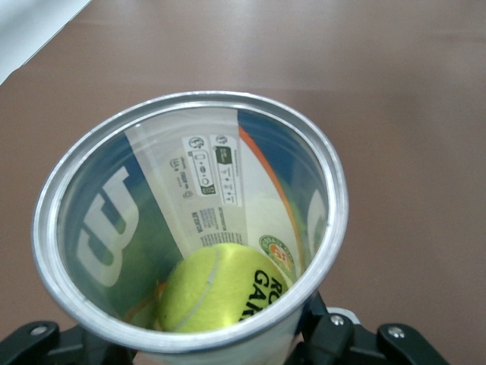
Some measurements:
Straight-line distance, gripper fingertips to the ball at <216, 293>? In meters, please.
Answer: About 0.030 meters straight-line.
